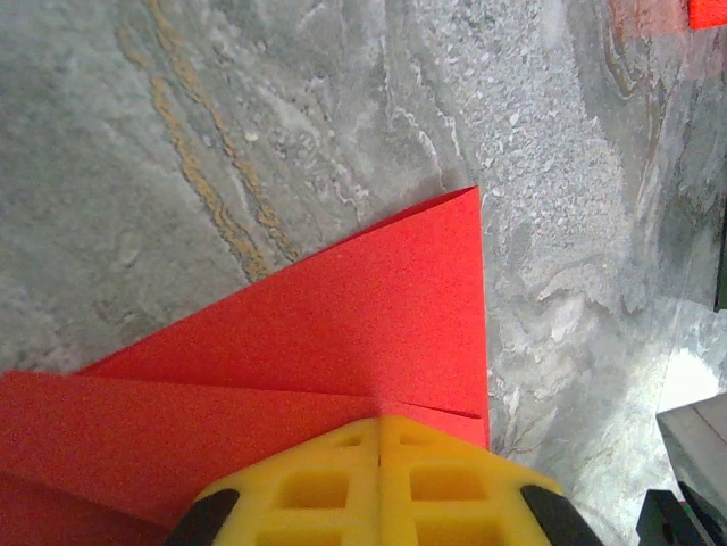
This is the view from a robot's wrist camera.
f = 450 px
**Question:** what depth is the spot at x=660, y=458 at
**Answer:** 34.7cm

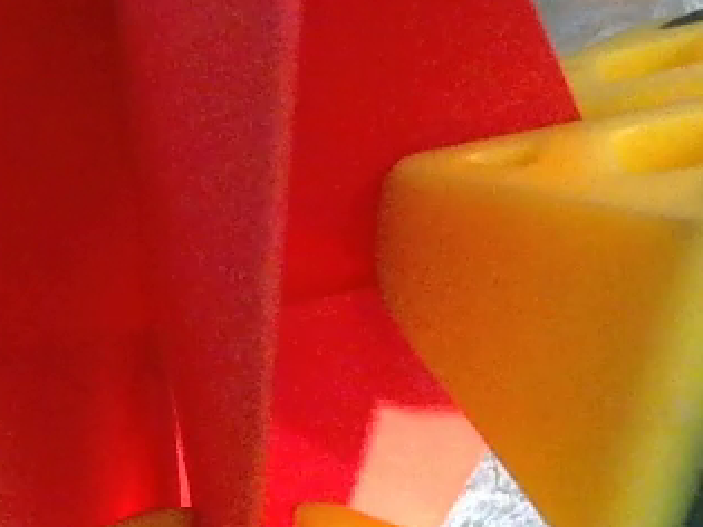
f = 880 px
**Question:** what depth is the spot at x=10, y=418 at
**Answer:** 9.0cm

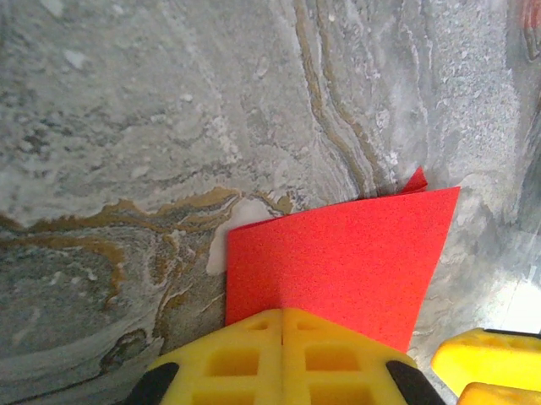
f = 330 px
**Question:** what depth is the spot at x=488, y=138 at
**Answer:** 15.2cm

